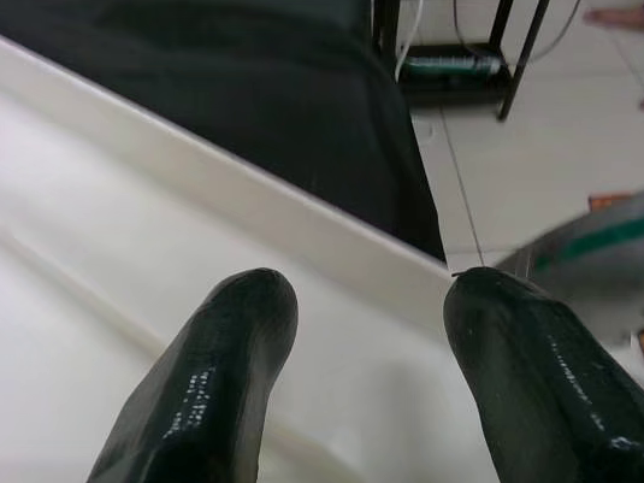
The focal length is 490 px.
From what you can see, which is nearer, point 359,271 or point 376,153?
point 359,271

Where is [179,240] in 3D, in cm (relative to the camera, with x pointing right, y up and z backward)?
(-4.9, 0.0, -16.9)

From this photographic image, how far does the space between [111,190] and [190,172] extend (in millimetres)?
33

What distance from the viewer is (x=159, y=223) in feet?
0.570

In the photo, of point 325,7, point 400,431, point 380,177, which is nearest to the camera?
point 400,431

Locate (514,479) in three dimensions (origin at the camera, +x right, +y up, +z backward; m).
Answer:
(0.029, -0.036, -0.070)

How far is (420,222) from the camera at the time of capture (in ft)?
0.598

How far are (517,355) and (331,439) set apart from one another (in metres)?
0.068

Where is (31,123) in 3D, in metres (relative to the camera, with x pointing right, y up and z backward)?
(-0.123, 0.050, -0.206)

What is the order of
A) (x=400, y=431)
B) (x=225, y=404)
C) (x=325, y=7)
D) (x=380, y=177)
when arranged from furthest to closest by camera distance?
1. (x=325, y=7)
2. (x=380, y=177)
3. (x=400, y=431)
4. (x=225, y=404)

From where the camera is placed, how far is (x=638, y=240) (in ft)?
0.894

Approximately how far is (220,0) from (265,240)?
17.9 centimetres

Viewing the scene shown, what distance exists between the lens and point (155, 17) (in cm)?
26.9

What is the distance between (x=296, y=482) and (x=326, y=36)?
8.59 inches

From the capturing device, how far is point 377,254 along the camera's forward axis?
0.143m

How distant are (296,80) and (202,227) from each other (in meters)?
0.099

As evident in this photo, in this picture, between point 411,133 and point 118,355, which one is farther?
point 411,133

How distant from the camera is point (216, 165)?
169mm

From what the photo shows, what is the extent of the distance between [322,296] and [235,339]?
81 mm

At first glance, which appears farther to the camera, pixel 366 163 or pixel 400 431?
pixel 366 163

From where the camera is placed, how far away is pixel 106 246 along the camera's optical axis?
0.552 ft

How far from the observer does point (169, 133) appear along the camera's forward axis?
17.6 centimetres

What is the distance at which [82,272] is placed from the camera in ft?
0.529
